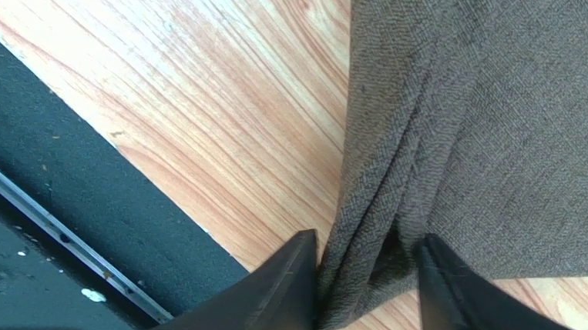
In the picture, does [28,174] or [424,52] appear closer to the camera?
[424,52]

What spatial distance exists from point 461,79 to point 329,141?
4.7cm

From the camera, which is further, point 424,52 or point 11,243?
point 11,243

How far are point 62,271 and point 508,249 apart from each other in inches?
5.89

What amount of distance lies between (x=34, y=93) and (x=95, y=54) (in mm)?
25

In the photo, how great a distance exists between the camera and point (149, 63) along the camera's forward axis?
0.526 feet

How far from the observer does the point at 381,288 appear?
157mm

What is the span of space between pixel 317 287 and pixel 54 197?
9.9 centimetres

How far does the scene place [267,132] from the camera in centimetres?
16.5

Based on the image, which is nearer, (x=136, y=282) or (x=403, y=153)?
(x=403, y=153)

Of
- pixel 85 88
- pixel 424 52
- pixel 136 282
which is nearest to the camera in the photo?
pixel 424 52

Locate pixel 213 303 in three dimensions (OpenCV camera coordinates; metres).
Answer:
(-0.014, 0.026, 0.094)

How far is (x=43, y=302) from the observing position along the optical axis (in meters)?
0.172

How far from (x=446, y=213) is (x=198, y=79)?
0.091 m

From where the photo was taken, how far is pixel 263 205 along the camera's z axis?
169mm

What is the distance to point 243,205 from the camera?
0.169 meters

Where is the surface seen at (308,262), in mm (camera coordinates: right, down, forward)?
(4, 25, 128)

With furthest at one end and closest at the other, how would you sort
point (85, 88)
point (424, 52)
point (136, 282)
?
point (136, 282) > point (85, 88) > point (424, 52)

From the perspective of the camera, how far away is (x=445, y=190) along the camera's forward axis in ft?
0.523

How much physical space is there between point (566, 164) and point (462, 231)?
4.4 centimetres

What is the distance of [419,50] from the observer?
0.140 meters

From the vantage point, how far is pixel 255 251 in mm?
172

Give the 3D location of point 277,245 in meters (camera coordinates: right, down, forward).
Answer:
(-0.005, 0.028, 0.172)
